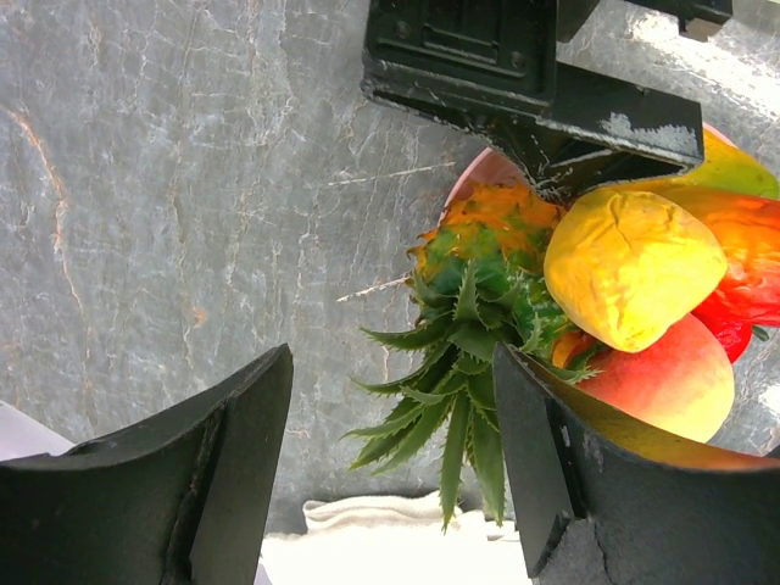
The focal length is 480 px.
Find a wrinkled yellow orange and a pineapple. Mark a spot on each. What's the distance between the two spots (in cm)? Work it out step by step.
Wrinkled yellow orange: pixel (631, 261), depth ~ 16.7 cm
Pineapple: pixel (496, 280), depth ~ 22.4 cm
Difference across the image ~ 3.6 cm
Depth difference = 22.4 - 16.7 = 5.7 cm
Distance = sqrt(difference across the image**2 + depth difference**2) = sqrt(3.6**2 + 5.7**2) = 6.7 cm
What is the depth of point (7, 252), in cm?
45.2
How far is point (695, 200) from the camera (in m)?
0.201
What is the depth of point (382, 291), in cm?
37.2
